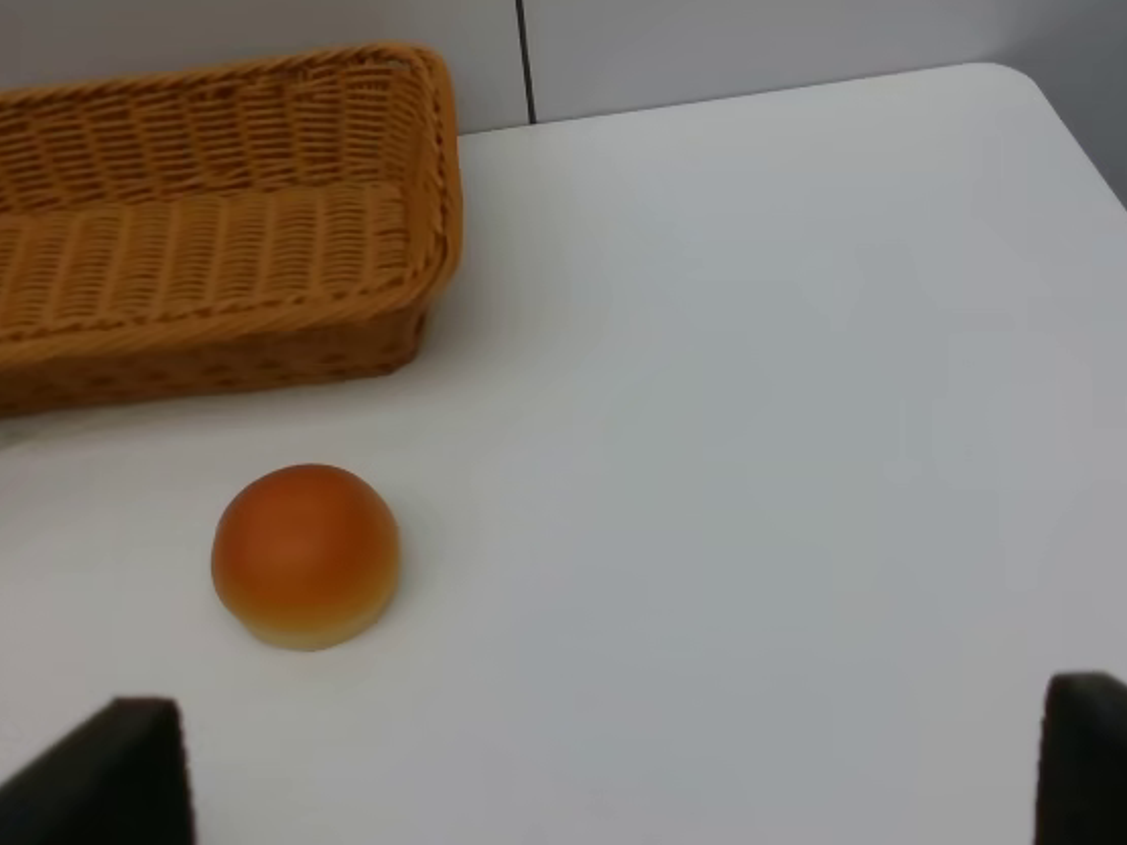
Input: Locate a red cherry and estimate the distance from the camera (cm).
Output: no red cherry in this image
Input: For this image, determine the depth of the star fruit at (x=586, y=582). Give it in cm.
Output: no star fruit visible
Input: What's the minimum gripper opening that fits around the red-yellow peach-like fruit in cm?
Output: 7 centimeters
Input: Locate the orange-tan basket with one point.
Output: (x=187, y=338)
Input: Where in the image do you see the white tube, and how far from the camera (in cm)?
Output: white tube not found
